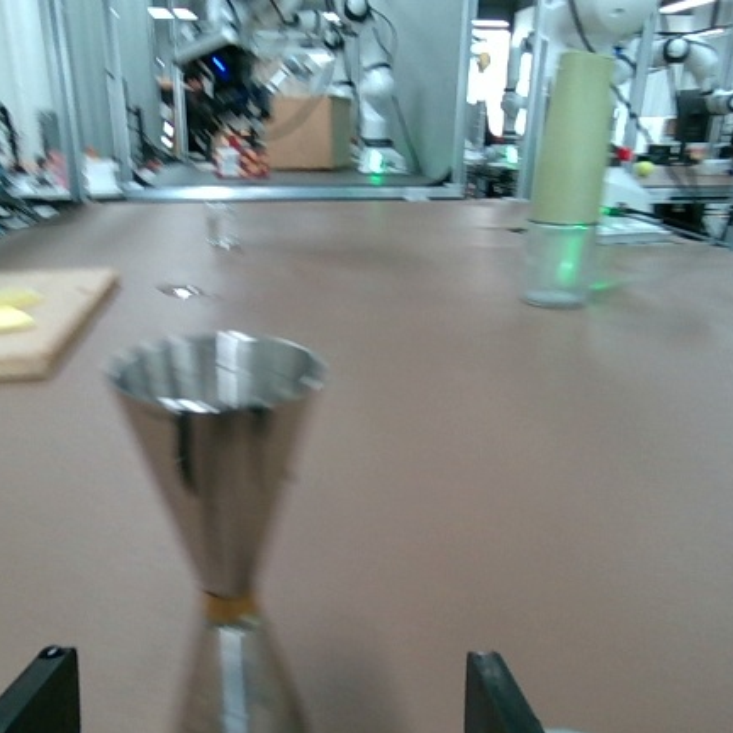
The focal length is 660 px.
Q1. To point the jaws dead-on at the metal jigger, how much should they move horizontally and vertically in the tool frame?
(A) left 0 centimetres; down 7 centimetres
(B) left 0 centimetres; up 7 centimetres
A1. B

